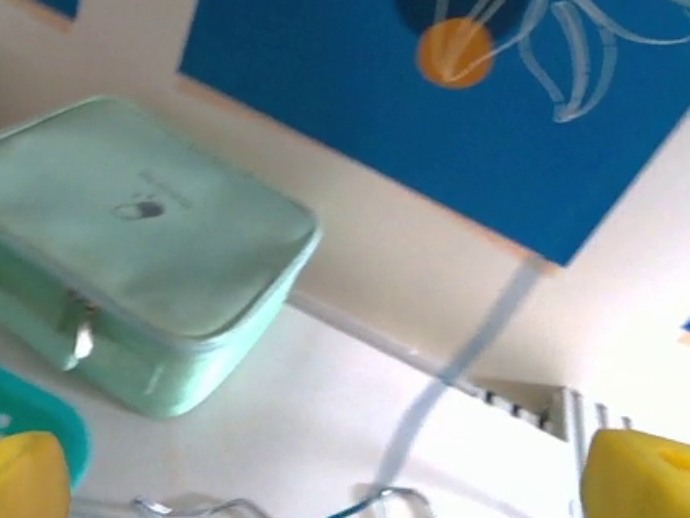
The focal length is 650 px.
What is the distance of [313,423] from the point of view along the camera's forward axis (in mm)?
528

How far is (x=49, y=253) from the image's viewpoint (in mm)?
427

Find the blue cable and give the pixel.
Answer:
(444, 376)

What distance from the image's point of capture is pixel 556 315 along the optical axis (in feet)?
2.14

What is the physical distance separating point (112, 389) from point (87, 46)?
0.35 meters

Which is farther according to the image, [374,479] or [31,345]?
[374,479]

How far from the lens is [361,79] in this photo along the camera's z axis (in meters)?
0.57

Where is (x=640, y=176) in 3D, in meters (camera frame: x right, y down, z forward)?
(0.252, -0.071, 0.558)

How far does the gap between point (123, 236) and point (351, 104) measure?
23.9 centimetres

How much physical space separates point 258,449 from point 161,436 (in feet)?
0.24

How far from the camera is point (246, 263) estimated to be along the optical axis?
503 millimetres

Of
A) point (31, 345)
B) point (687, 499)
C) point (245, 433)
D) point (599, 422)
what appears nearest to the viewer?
point (687, 499)

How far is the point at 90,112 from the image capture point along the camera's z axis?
56.0cm

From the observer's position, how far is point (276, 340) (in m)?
0.58

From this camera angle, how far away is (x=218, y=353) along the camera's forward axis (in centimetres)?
45.2

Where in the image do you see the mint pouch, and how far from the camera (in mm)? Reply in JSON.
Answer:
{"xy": [118, 245], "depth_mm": 462}

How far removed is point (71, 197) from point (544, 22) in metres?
0.40

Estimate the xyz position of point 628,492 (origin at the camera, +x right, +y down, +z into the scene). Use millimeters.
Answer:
(36, 30, 85)

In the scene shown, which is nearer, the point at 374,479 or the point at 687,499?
the point at 687,499
